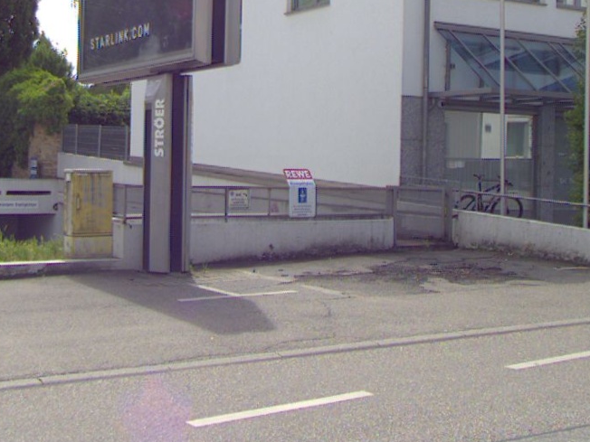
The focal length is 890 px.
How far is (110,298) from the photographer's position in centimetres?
893

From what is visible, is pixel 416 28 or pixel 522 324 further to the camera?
pixel 416 28

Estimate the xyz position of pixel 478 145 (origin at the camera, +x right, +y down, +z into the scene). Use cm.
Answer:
(370, -150, 1884)

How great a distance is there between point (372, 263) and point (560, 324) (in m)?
3.72

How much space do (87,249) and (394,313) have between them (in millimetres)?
4737

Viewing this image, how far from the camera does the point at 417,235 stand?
50.2 ft

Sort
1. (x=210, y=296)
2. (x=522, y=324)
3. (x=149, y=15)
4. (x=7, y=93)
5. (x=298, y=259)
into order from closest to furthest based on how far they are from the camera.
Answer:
(x=522, y=324) < (x=210, y=296) < (x=149, y=15) < (x=298, y=259) < (x=7, y=93)

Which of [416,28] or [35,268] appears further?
[416,28]

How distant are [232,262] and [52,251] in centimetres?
239

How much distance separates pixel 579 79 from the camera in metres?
13.8

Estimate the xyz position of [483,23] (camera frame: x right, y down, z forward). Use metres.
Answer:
(3.73, -3.82, 18.27)

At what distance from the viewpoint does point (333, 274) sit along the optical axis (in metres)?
11.1

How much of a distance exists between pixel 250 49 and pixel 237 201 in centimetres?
929

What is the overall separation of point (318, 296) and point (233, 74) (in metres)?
13.6

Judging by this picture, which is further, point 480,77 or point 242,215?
point 480,77

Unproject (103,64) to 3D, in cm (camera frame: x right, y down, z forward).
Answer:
(-271, -212, 1227)

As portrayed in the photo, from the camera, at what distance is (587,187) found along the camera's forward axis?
608 inches

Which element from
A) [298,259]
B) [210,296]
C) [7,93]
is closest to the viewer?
[210,296]

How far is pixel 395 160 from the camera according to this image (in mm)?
17300

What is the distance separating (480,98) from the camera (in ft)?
60.8

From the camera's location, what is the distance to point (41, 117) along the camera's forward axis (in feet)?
111

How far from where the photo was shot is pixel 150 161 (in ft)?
37.0

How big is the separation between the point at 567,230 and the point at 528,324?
18.1 ft
